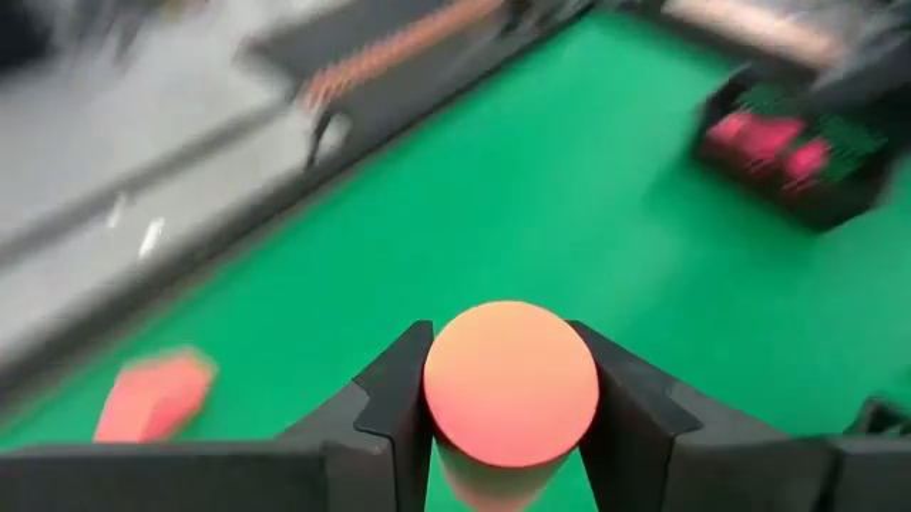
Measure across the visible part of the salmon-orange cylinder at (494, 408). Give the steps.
Physical size ≈ 2.7 cm
Opposite edges: (436, 423), (597, 382)
Apparent size = √((597 − 436)² + (423 − 382)²) = 166 px
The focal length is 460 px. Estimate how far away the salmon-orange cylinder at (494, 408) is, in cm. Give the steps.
Distance = focal length × physical size ÷ apparent size = 460 × 2.7 ÷ 166 = 7.5 cm
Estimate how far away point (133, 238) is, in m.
1.340
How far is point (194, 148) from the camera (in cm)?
157.5
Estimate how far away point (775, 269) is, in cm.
36.2
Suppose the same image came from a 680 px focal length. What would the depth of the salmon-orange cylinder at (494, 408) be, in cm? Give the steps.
Distance = focal length × physical size ÷ apparent size = 680 × 2.7 ÷ 166 = 11.1 cm
